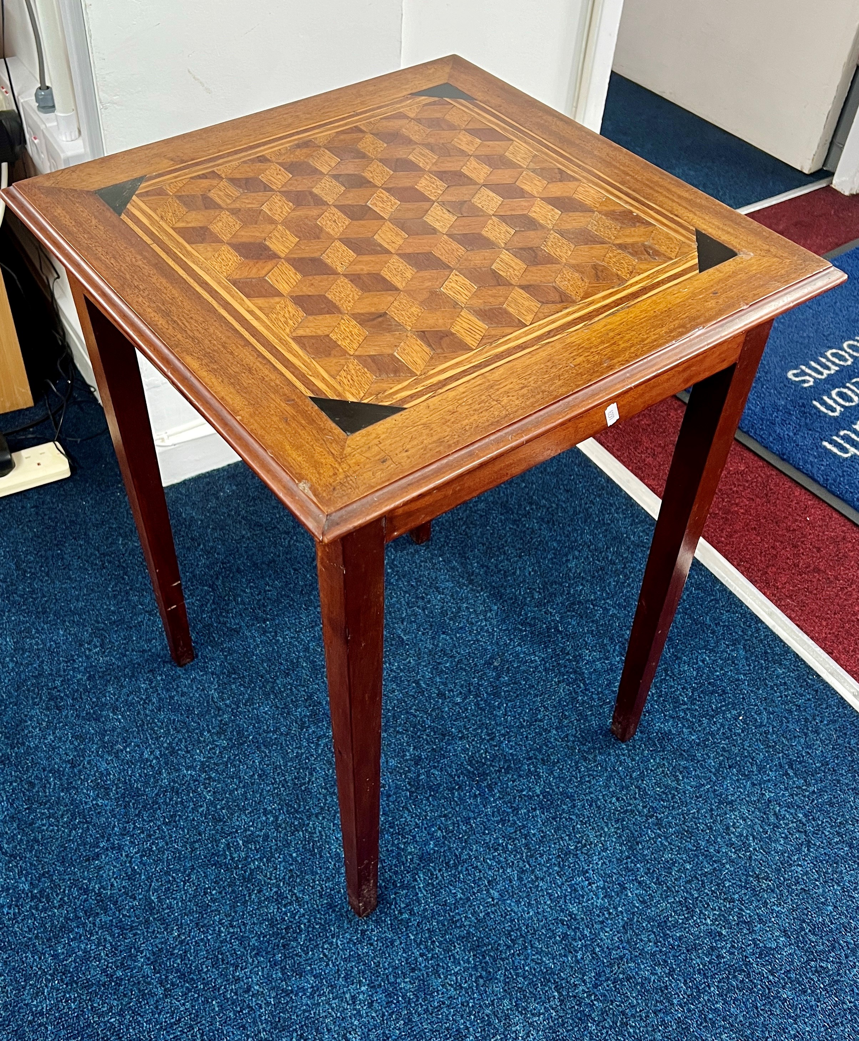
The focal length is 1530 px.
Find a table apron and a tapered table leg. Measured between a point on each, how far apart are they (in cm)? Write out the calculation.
Table apron: at (557, 439), depth ~ 147.0 cm
Tapered table leg: at (683, 522), depth ~ 173.2 cm
Offset in the image plane ~ 18.3 cm
Depth offset = 173.2 - 147.0 = 26.2 cm
Straight-line distance = sqrt(offset in the image plane**2 + depth offset**2) = sqrt(18.3**2 + 26.2**2) = 32.0 cm
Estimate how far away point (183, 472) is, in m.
2.380
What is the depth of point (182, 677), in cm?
206.7
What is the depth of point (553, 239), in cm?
160.9
